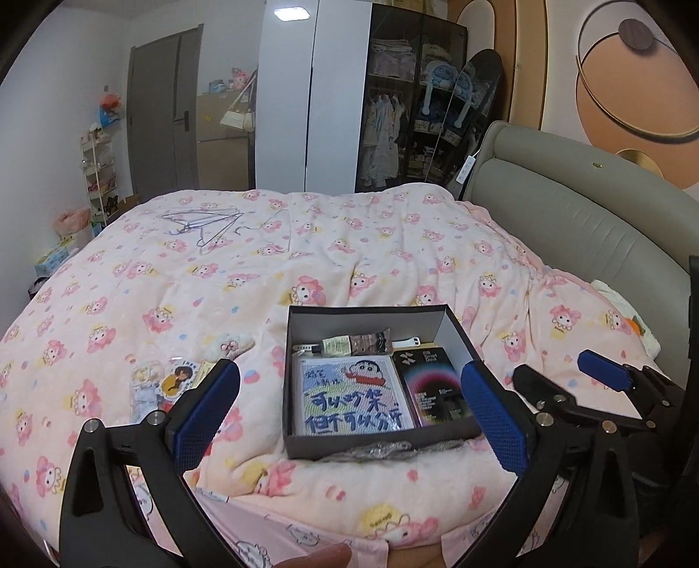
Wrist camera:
**Question:** is the point at [371, 147] nearer to camera compared to the point at [479, 198]
**Answer:** no

**Question:** Need depth of the point at [299, 170] from the camera. I need it in feet. Tell me briefly.
**Answer:** It's 6.1 ft away.

**Question:** Along the viewing direction, how far away is the point at [407, 296] (feet)? Tell me briefly.
**Answer:** Somewhere near 2.1 ft.

**Question:** Which of these is closer to the viewer: the point at [255, 147] or the point at [336, 312]? Tell me briefly.
**Answer:** The point at [336, 312] is closest.

**Question:** Range to the point at [420, 351] (feet)? Tell me briefly.
**Answer:** About 1.5 ft.

